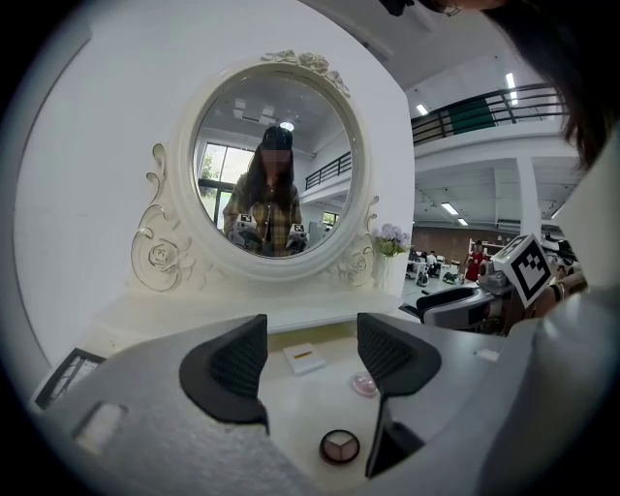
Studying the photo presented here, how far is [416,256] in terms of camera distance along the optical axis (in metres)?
4.794

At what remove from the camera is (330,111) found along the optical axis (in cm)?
38.6

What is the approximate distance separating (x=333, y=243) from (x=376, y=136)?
460 mm

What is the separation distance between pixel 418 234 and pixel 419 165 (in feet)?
11.843

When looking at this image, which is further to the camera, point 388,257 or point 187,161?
point 388,257

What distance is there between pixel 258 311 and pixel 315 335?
171 millimetres

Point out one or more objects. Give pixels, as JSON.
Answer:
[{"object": "compact", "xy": [339, 447]}]

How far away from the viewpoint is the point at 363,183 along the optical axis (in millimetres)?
429

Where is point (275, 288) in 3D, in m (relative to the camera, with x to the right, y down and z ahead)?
(-0.091, 0.110, 0.346)

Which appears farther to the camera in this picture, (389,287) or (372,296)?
(389,287)

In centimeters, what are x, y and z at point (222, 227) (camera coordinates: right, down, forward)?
(-20.5, -3.8, 30.0)

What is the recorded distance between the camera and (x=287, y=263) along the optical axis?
1.123 feet

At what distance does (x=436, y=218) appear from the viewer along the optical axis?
4.031m

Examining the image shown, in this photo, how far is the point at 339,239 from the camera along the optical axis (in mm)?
402

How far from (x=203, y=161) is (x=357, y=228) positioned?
0.445m

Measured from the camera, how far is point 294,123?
353 mm

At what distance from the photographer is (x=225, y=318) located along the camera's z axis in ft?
0.739

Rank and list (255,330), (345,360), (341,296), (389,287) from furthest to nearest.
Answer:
(389,287), (341,296), (345,360), (255,330)
